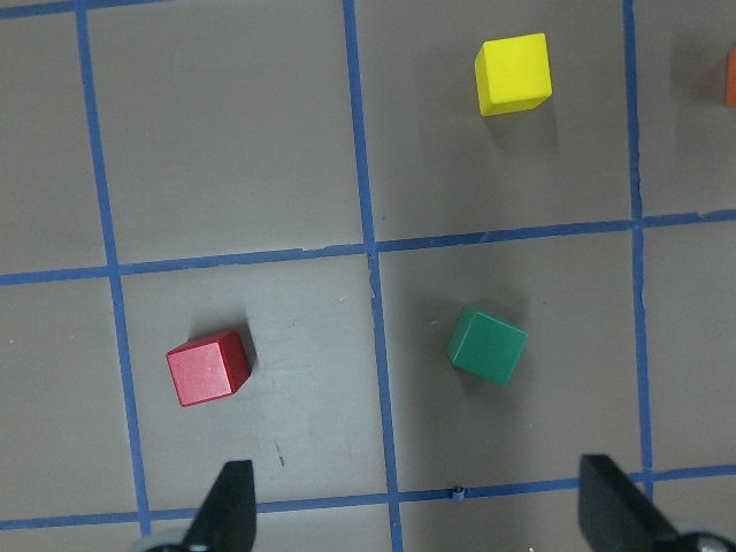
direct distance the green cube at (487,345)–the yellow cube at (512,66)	0.228m
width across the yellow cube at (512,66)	0.060m
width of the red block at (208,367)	0.066m
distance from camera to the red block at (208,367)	0.452m
